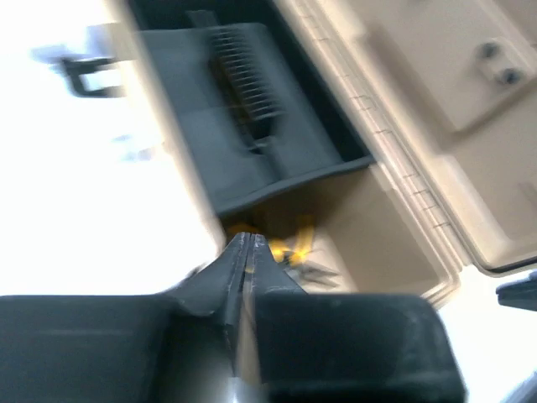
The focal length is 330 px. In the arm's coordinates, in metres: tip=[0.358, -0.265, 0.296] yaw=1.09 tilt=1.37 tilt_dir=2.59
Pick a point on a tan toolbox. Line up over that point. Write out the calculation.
Tan toolbox: at (431, 79)
Where the gripper would land: (182, 323)
Offset right in the image ≈ 0.198 m
Offset up in the image ≈ 0.213 m
Image right, in the arm's axes = (cos(yaw), sin(yaw)) = (cos(1.09), sin(1.09)) = (0.462, 0.887)
Image up, in the arm's axes = (-sin(yaw), cos(yaw)) = (-0.887, 0.462)
Move = offset right × image right + offset up × image up = 0.198 × (0.462, 0.887) + 0.213 × (-0.887, 0.462) = (-0.097, 0.274) m
Target = tip + move = (0.358, -0.265) + (-0.097, 0.274) = (0.261, 0.009) m
Length of the move = √((-0.097)² + 0.274²) = 0.291 m
Lined up before moving (within 0.02 m)? 0.291 ≥ 0.02, so no
